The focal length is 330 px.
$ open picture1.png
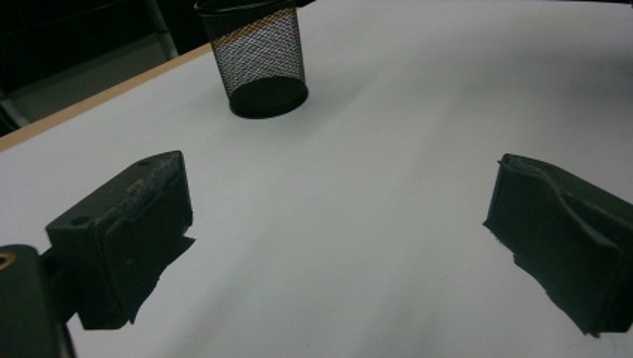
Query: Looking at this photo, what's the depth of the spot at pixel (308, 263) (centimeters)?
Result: 18cm
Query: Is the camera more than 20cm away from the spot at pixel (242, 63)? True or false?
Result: true
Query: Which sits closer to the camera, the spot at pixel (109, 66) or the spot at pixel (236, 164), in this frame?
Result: the spot at pixel (236, 164)
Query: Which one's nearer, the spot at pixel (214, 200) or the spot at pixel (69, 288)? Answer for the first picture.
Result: the spot at pixel (69, 288)
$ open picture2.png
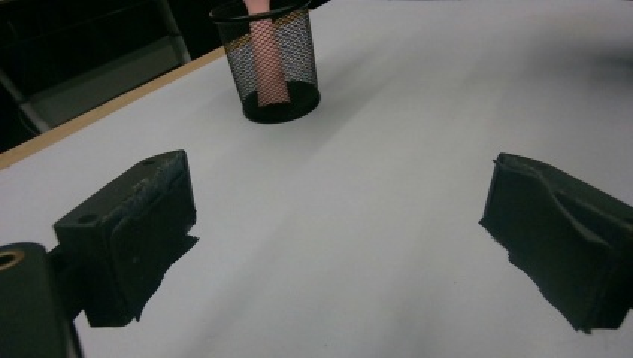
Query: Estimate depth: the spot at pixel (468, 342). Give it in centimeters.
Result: 14cm
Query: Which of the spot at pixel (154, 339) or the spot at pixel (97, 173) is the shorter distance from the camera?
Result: the spot at pixel (154, 339)
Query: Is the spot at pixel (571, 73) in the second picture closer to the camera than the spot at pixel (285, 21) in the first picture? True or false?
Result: false
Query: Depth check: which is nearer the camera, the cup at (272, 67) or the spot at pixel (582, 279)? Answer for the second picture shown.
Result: the spot at pixel (582, 279)
